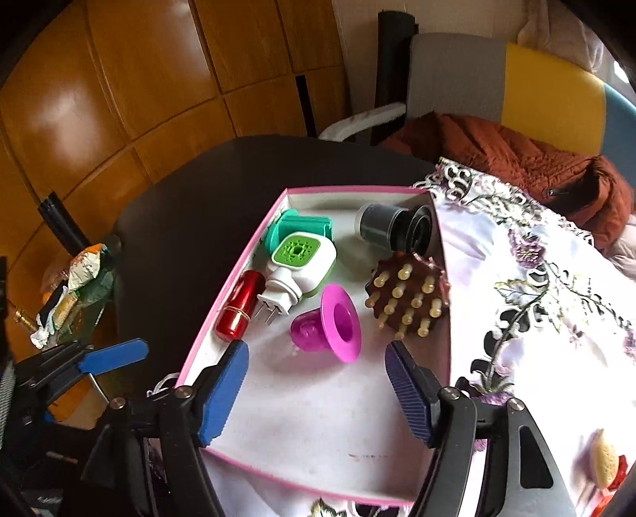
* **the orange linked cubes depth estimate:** Not in this picture.
